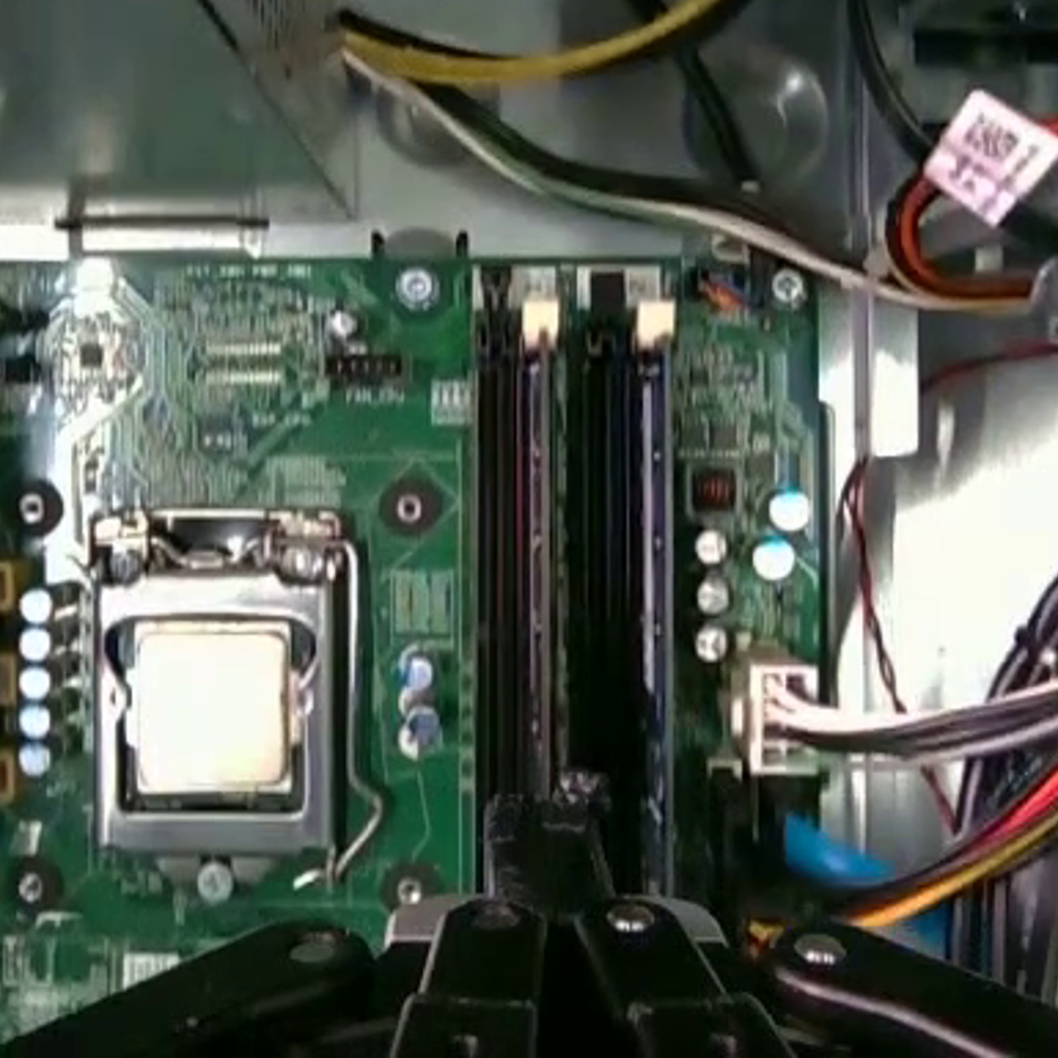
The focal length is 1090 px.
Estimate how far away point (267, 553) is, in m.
0.21
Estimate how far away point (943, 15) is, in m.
0.21
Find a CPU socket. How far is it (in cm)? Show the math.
Position in the image: (223, 611)
Edge pixels: (225, 512), (225, 853)
Apparent size = 853 - 512 = 341 px
Physical size: about 6.6 cm
Distance from the camera = focal length * physical size / apparent size = 1090 * 6.6 / 341 = 21.1 cm
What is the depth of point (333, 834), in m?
0.21
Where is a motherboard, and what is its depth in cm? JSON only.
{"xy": [114, 616], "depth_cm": 21.0}
